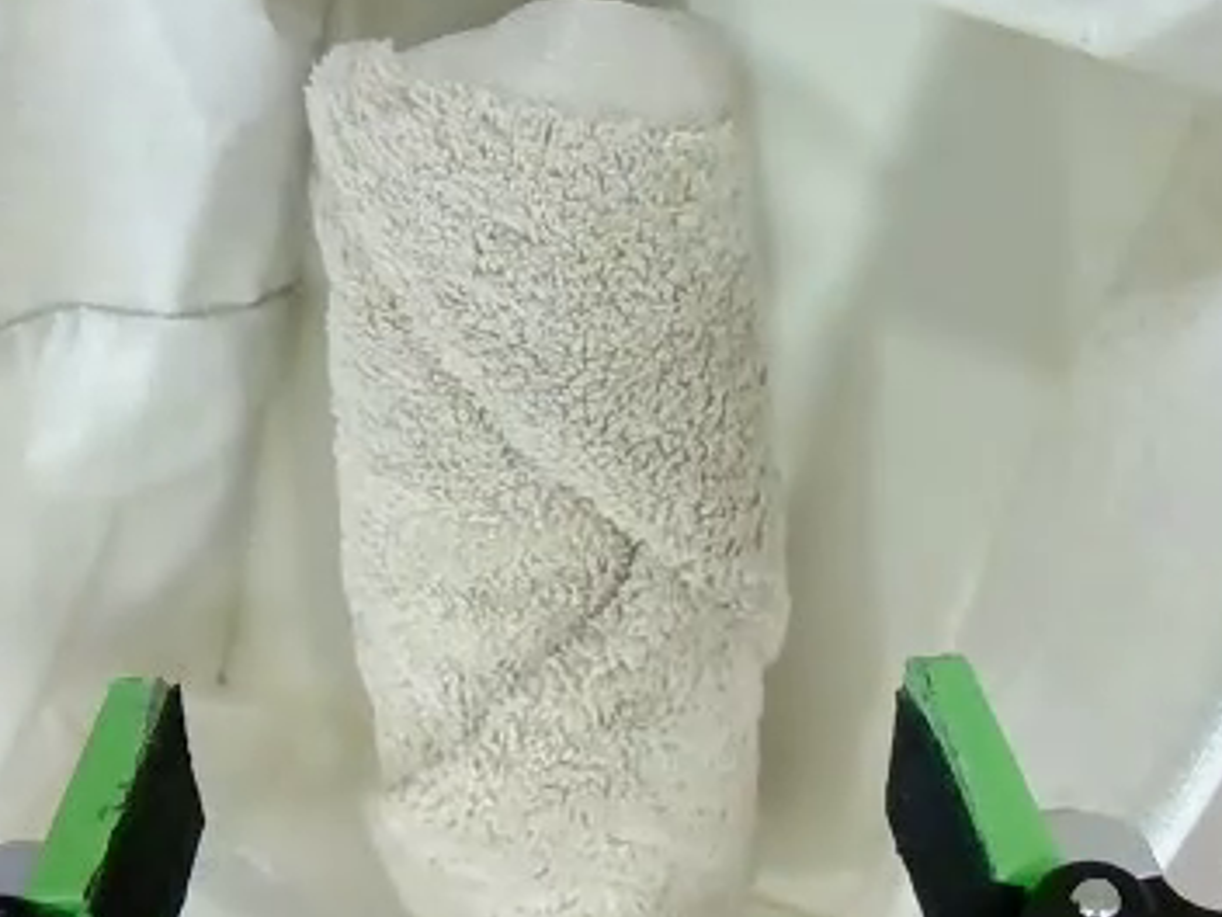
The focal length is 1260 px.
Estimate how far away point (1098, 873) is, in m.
0.096
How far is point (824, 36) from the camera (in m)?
0.258
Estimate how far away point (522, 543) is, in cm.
23.4
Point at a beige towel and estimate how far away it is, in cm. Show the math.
Location: (546, 543)
Opposite edges: (340, 522), (776, 487)
Size in pixels = √((776 − 340)² + (522 − 487)²) = 437 px
Physical size ≈ 8.6 cm
Depth = focal length × physical size / size in pixels = 1260 × 8.6 / 437 = 24.8 cm
